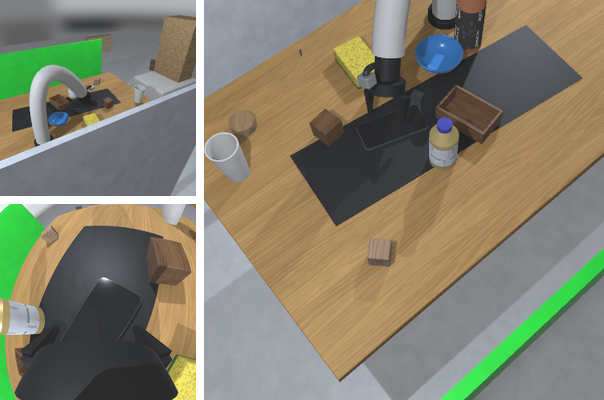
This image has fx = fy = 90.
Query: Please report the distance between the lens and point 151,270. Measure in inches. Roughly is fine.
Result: 4
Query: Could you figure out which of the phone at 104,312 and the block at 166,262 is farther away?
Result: phone
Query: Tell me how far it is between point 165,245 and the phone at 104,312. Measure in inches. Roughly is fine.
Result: 5
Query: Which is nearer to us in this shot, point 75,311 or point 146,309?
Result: point 146,309
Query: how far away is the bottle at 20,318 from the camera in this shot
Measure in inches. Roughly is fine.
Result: 4
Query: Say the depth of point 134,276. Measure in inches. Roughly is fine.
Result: 5
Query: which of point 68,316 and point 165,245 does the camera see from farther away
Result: point 68,316
